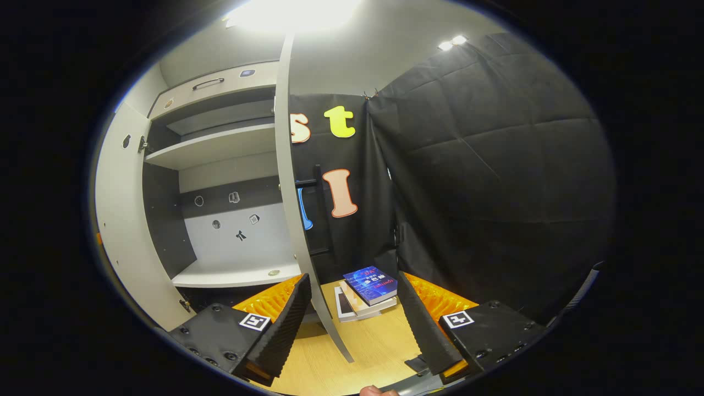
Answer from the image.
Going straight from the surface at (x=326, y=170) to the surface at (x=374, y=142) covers 40.0 centimeters.
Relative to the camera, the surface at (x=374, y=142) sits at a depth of 111.6 centimeters.
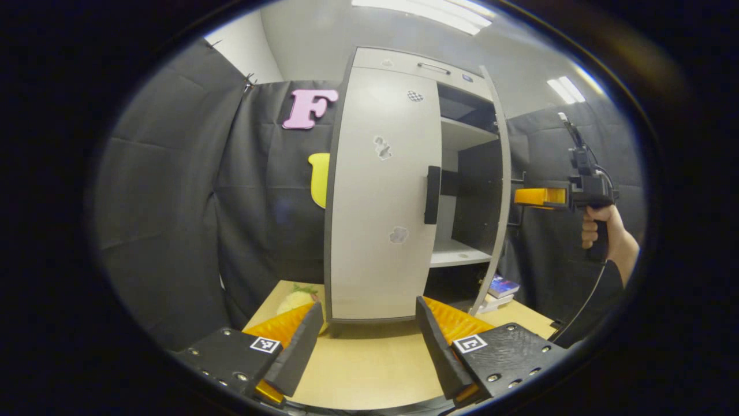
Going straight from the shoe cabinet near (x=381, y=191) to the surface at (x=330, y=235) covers 16.4 centimeters.
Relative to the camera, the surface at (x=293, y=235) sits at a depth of 84.1 centimeters.
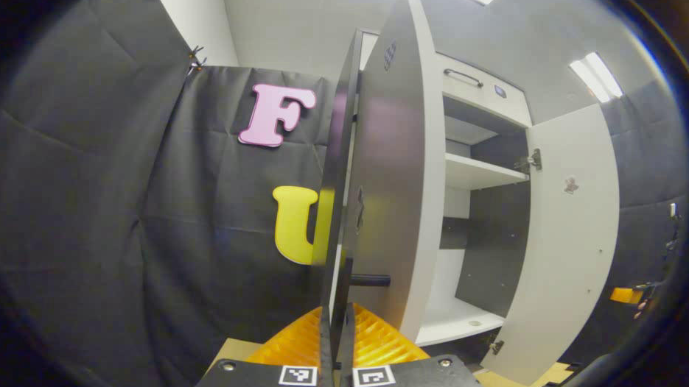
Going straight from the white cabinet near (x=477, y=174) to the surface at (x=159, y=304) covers 50.6 centimeters.
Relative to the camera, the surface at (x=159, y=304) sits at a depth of 25.4 centimeters.
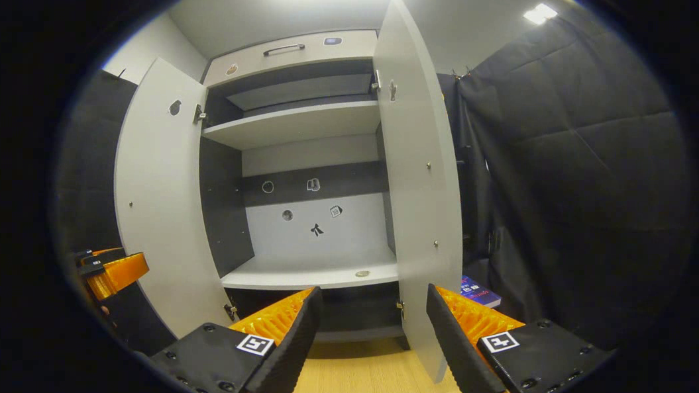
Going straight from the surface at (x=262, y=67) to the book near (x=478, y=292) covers 102.6 centimeters.
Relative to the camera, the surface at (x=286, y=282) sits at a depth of 46.7 centimeters.
